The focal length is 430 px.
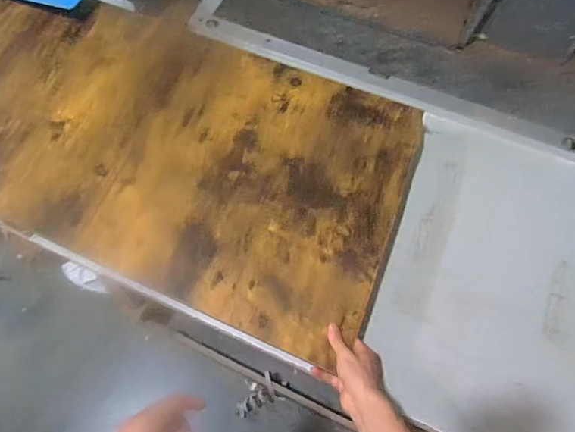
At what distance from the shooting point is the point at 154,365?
156.6 centimetres

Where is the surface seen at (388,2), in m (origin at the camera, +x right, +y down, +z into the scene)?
(0.484, -1.051, 2.167)

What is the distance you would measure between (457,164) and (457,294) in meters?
0.28

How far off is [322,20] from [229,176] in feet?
5.75

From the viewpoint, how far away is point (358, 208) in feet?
2.72

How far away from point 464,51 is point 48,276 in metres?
2.27

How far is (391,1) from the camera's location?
7.092ft

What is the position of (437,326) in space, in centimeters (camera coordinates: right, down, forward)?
(28.7, 21.4, 90.2)

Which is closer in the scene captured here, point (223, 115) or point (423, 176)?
point (223, 115)

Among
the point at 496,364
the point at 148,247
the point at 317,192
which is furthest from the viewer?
the point at 496,364

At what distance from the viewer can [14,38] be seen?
2.980 ft

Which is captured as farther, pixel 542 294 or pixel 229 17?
pixel 229 17

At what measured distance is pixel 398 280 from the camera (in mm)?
917

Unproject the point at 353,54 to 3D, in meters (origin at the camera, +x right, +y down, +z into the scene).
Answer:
(0.339, -0.865, 2.337)

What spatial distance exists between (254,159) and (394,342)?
0.43 metres

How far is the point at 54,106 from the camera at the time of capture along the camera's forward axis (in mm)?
843

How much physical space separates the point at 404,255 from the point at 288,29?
1.82m

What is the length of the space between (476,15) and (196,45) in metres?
1.68

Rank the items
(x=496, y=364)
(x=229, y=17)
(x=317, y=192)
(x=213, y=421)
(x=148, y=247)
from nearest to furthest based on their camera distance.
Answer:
(x=148, y=247) → (x=317, y=192) → (x=496, y=364) → (x=213, y=421) → (x=229, y=17)

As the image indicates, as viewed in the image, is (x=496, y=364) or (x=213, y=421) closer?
(x=496, y=364)

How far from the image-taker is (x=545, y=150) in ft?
3.37

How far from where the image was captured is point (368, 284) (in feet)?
2.54

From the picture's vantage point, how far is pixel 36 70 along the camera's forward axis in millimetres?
878
